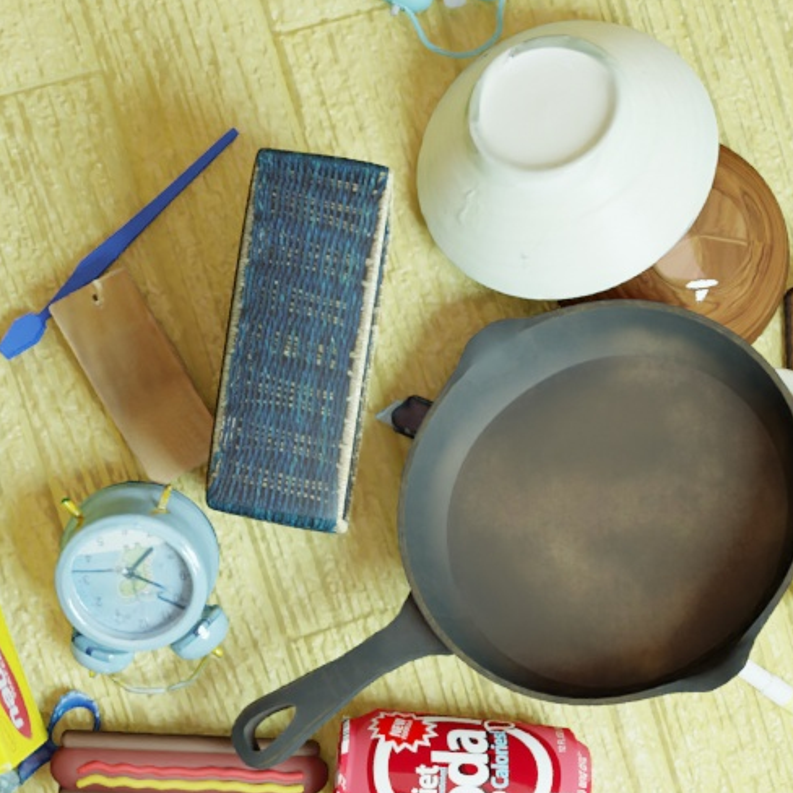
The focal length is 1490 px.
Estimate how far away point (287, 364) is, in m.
0.770
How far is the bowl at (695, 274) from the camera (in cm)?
87.1
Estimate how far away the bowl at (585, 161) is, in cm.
82.8
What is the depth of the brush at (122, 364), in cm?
84.4
